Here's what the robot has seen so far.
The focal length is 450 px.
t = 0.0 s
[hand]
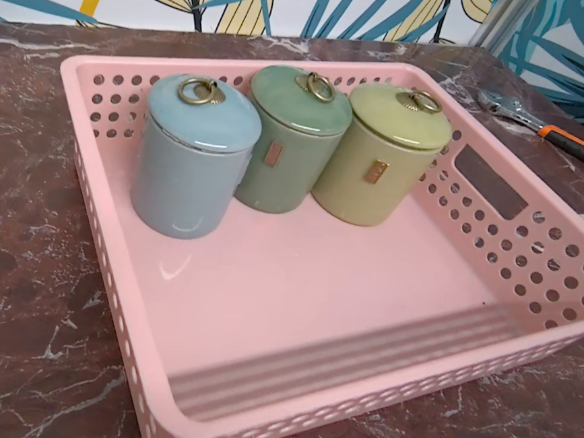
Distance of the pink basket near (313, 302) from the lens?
351 mm.
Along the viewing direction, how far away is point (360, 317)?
362 mm.
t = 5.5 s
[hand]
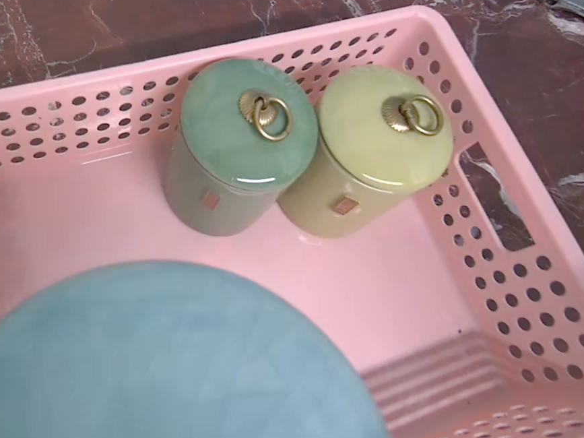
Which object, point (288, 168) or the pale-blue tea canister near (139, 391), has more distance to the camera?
Point (288, 168).
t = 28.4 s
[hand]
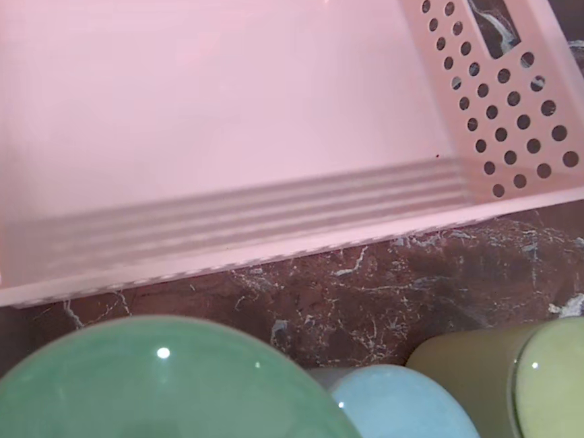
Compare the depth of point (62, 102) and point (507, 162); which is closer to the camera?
Point (62, 102).
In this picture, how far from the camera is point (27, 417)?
59 mm.
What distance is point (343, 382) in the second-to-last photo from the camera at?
78 mm.
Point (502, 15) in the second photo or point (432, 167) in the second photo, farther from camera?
Point (502, 15) in the second photo.
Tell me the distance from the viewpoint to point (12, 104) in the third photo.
249 mm.
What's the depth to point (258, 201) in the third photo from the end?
384 mm.
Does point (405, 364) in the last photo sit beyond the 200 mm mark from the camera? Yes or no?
Yes.
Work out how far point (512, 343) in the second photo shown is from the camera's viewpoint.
355 mm.
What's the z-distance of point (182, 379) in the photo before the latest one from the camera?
67 mm.
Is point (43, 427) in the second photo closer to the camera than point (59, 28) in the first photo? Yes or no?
Yes.
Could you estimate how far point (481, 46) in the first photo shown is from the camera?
864 mm.
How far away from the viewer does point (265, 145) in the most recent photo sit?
313 mm.
